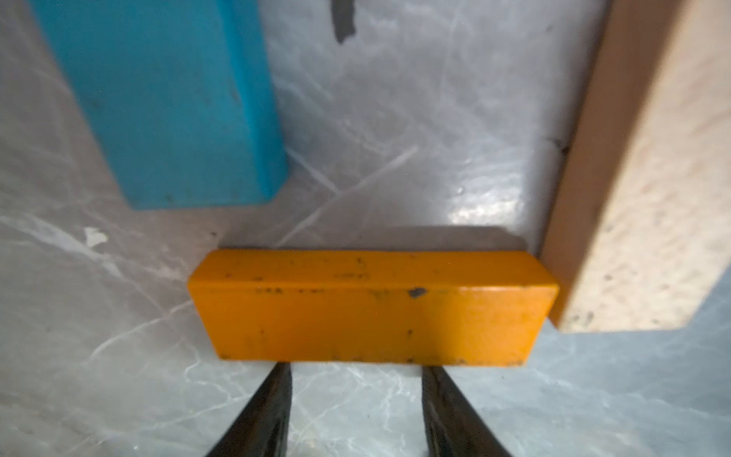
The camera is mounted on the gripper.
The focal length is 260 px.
Out of point (x=302, y=407) and the tan block located at (x=639, y=196), closest to the camera is the tan block located at (x=639, y=196).
The orange block located at (x=369, y=313) has a depth from the camera of 6.5cm.
The camera sees the tabletop located at (x=418, y=136) at a depth of 5.8cm.
Point (x=253, y=313) lies at roughly 6.5cm from the camera.
The distance between the lens and point (x=353, y=160) is 6.1cm.
